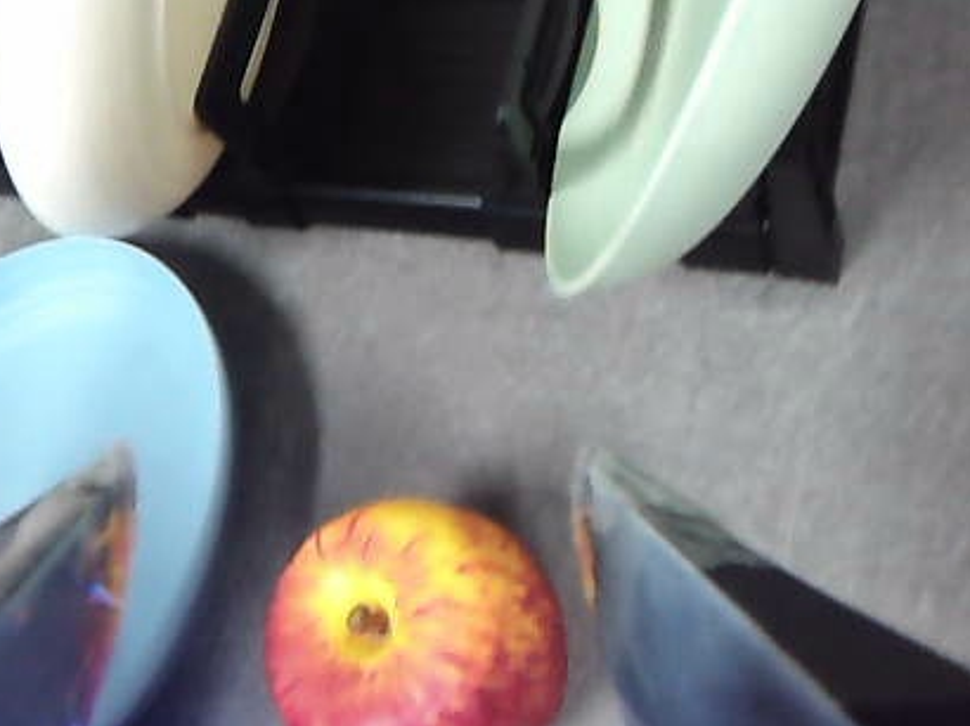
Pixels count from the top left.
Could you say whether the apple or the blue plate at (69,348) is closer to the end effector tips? The apple.
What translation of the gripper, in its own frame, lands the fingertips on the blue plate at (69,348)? Left: 11.1 cm; down: 10.4 cm; forward: 25.8 cm.
